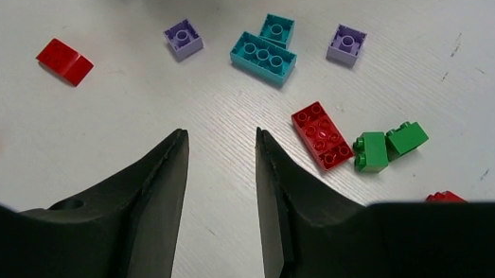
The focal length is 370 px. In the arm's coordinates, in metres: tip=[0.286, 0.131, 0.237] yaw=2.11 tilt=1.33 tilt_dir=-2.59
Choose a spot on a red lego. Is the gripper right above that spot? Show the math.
Red lego: pixel (321, 134)
Going straight down, the gripper lands at: (245, 214)
Gap right in the picture ≈ 0.073 m
Gap up in the picture ≈ 0.070 m
Picture right, in the arm's axes = (cos(yaw), sin(yaw)) = (cos(2.11), sin(2.11)) = (-0.513, 0.858)
Picture up, in the arm's axes = (-sin(yaw), cos(yaw)) = (-0.858, -0.513)
Move = gap right · picture right + gap up · picture up = 0.073 · (-0.513, 0.858) + 0.070 · (-0.858, -0.513) = (-0.098, 0.027) m
Target = tip + move = (0.286, 0.131) + (-0.098, 0.027) = (0.188, 0.158) m
Length of the move = √((-0.098)² + 0.027²) = 0.102 m
Lined up (within 0.02 m)? 0.102 ≥ 0.02, so no
